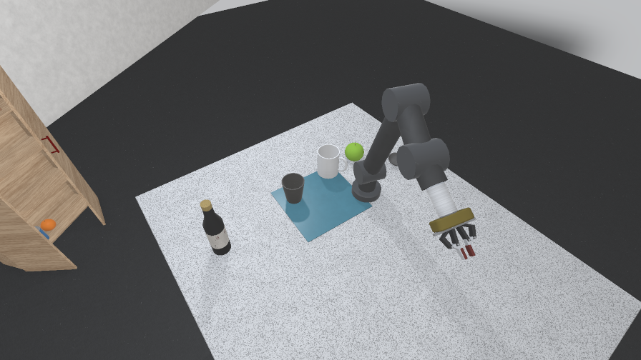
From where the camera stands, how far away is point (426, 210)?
1.213 meters

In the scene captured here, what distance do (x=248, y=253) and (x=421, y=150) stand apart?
2.132 feet

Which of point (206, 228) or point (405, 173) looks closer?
point (405, 173)

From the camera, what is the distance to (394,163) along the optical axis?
4.530ft

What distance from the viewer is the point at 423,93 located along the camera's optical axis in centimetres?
81.4

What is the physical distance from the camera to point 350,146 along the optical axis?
135.0cm

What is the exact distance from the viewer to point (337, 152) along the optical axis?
129.5 cm

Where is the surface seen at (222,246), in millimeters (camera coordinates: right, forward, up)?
(-312, 1037, -210)

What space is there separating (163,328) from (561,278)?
72.97 inches

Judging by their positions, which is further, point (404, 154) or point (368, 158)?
point (368, 158)

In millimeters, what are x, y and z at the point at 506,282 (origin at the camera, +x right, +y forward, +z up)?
(579, 1020, -320)

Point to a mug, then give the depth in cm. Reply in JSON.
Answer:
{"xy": [329, 165], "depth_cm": 126.0}

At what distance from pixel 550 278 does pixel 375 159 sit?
66.5 cm

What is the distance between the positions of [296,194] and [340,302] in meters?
0.400

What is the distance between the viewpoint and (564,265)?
106.4cm

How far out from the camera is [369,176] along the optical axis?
3.744 ft

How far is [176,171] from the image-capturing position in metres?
2.614

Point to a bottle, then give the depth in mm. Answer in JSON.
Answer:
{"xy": [214, 229], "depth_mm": 971}

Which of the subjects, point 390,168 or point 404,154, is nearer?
point 404,154

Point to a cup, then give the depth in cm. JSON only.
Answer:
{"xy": [293, 183], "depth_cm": 123.1}
